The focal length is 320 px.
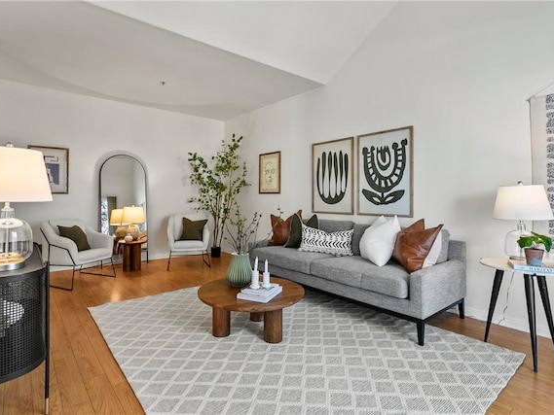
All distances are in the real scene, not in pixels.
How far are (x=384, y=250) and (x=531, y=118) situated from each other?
161 cm

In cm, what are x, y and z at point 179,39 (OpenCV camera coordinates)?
(-97, -168, 314)

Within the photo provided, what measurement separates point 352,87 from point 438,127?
1264 mm

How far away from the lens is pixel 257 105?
5.35 meters

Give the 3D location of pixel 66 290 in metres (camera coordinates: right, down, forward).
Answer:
(-2.49, 0.98, 3.69)

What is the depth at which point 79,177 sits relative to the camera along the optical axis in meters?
4.73

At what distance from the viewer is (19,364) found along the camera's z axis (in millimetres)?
1531

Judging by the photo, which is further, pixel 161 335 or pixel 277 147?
pixel 277 147

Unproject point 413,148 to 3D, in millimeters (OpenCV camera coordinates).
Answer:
(1462, -640, 3485)

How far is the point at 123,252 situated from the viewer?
4.68 meters

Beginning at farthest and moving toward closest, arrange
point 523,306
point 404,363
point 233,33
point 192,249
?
point 192,249 → point 233,33 → point 523,306 → point 404,363

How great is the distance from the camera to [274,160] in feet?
17.3

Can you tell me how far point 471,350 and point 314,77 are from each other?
345cm

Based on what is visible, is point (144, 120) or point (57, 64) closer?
point (57, 64)

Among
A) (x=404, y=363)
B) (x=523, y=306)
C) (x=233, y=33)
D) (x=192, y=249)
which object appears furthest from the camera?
(x=192, y=249)

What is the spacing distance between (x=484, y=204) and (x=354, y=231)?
127 cm

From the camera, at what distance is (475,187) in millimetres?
3031

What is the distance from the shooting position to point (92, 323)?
2761 millimetres

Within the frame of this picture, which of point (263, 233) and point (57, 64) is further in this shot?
point (263, 233)

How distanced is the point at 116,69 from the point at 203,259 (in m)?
3.04

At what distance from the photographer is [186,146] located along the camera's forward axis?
586 cm

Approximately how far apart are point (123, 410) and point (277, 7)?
3569 mm

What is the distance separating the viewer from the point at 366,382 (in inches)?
76.6
